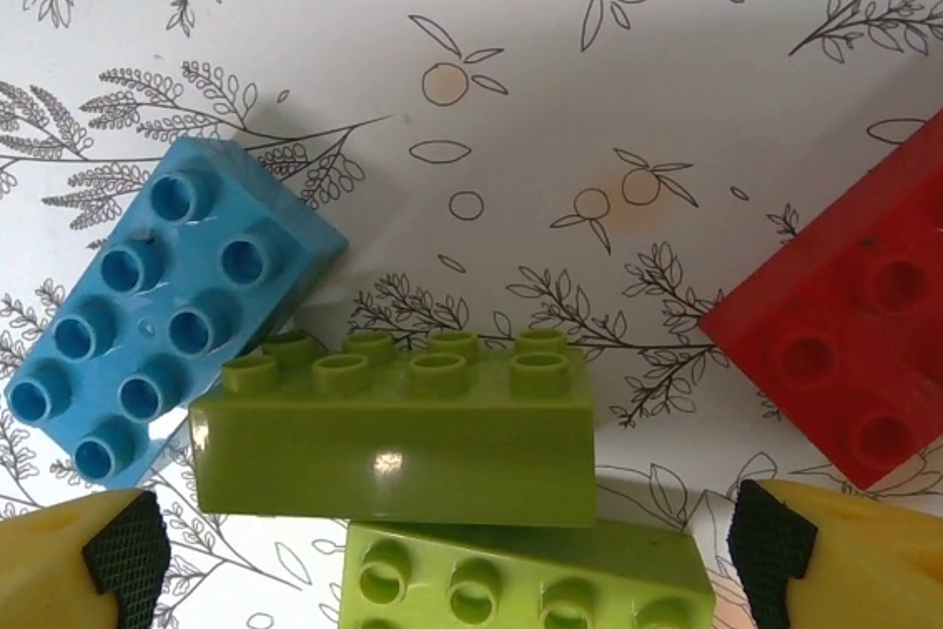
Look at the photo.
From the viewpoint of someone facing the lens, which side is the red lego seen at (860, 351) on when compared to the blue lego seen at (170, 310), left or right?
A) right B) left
B)
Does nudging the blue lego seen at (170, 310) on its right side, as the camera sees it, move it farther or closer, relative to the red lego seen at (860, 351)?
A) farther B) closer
A)
